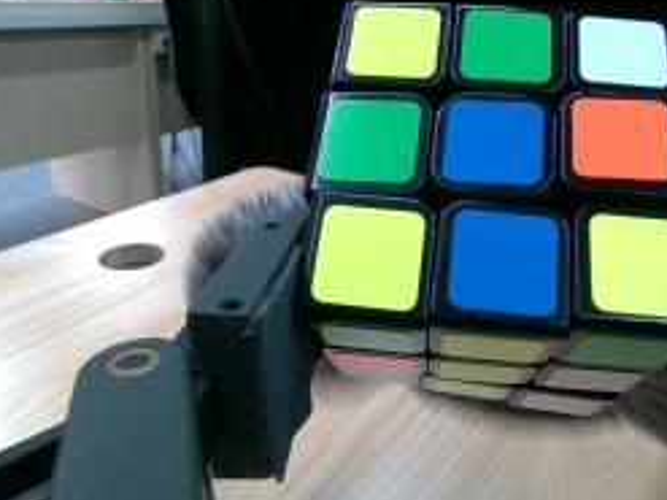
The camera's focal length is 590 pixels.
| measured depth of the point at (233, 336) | 76 millimetres |
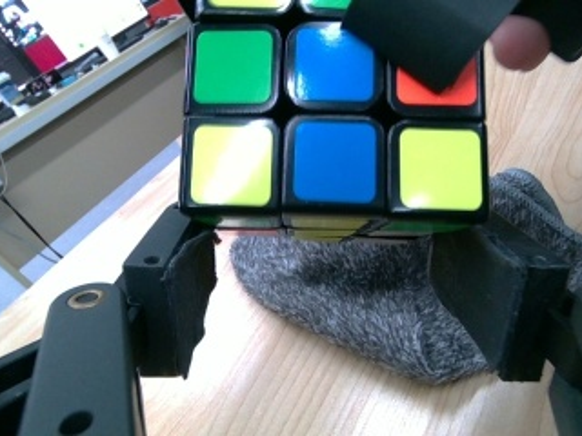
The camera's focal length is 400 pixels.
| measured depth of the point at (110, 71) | 1520 millimetres |
